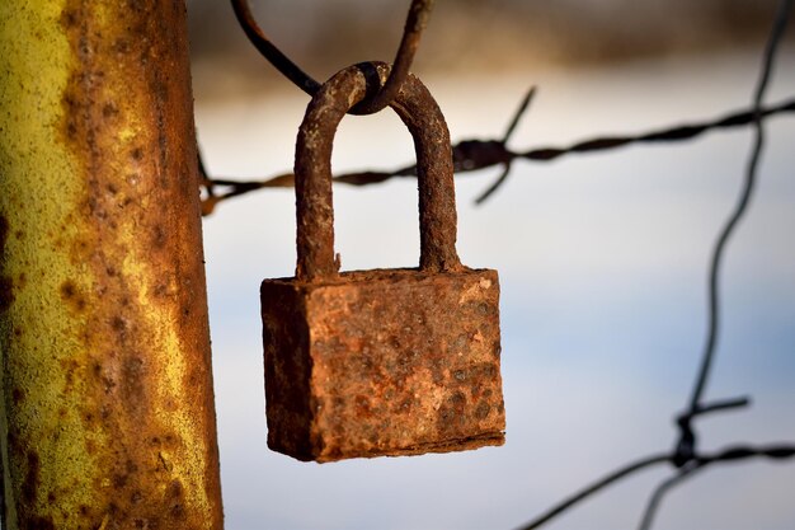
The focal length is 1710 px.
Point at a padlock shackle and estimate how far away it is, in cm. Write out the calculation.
Location: (320, 172)
Edges: (335, 276), (368, 62)
Size in pixels = sqrt((368 - 335)**2 + (276 - 62)**2) = 217 px
Real size ~ 3.6 cm
Distance from the camera = focal length * real size / size in pixels = 1710 * 3.6 / 217 = 28.4 cm
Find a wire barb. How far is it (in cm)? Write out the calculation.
Location: (506, 149)
Edges: (479, 205), (531, 87)
Size in pixels = sqrt((531 - 479)**2 + (205 - 87)**2) = 129 px
Real size ~ 2.7 cm
Distance from the camera = focal length * real size / size in pixels = 1710 * 2.7 / 129 = 35.8 cm
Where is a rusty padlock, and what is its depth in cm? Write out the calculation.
Location: (379, 315)
Edges: (375, 64), (386, 453)
Size in pixels = sqrt((386 - 375)**2 + (453 - 64)**2) = 389 px
Real size ~ 6.5 cm
Distance from the camera = focal length * real size / size in pixels = 1710 * 6.5 / 389 = 28.6 cm
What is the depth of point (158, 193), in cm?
27.5
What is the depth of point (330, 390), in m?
0.280
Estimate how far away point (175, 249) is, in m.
0.278
